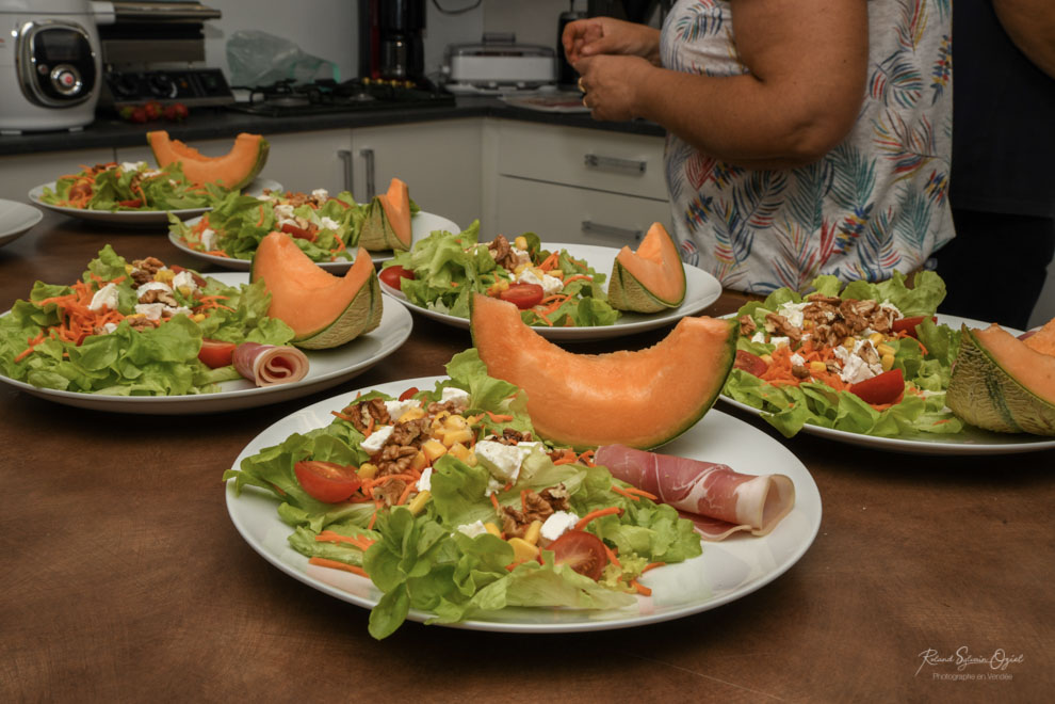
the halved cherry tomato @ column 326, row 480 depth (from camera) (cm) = 66.8
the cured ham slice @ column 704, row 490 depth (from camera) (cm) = 68.2
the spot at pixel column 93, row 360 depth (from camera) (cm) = 80.9
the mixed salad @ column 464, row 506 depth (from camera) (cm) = 65.9
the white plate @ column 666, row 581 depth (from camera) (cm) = 64.1
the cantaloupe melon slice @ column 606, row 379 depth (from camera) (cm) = 79.1
